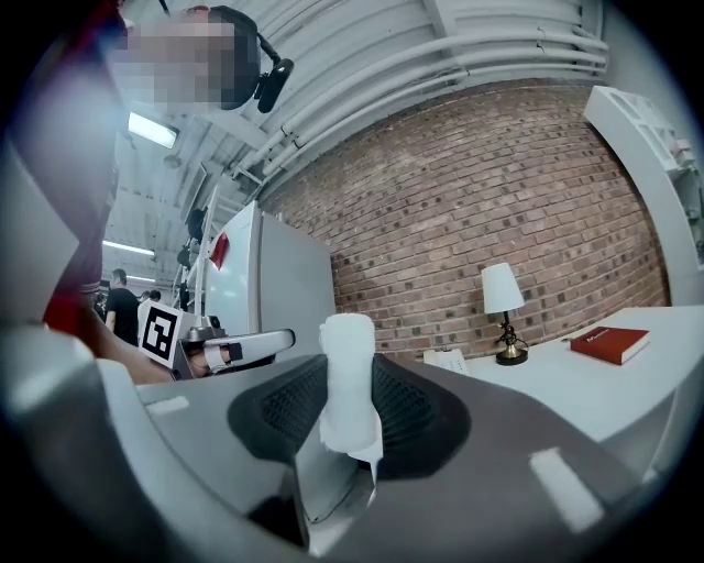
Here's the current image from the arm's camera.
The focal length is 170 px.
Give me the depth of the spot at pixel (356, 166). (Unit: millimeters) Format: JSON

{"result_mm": 1168}

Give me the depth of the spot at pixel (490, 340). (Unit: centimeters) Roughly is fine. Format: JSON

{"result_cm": 61}

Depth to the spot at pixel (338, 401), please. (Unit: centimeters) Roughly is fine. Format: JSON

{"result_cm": 10}

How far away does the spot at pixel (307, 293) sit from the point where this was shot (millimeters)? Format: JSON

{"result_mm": 788}

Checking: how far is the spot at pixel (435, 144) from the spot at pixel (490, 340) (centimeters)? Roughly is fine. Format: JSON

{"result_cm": 120}

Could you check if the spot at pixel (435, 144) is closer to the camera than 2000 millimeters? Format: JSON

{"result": true}

